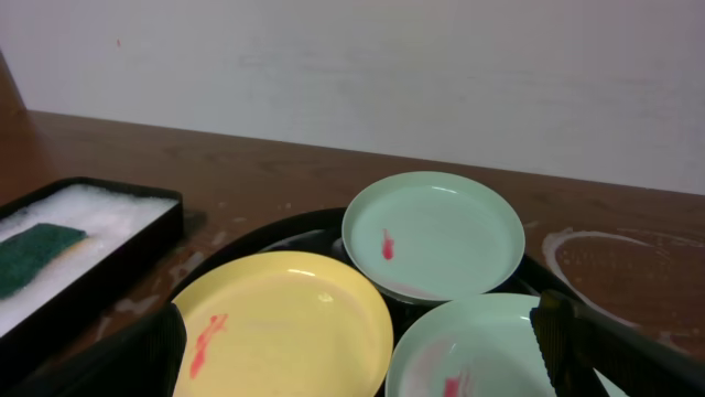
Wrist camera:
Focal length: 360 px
1. Determine whether the green sponge at x=33, y=247 must be displaced right or left in the image frame to align with the gripper.
right
2. Judging by the photo, is the green sponge at x=33, y=247 more to the left or more to the right than the yellow plate at x=284, y=313?
left
3. On screen, is the green sponge at x=33, y=247 positioned down or up compared with the yellow plate at x=284, y=313?
up
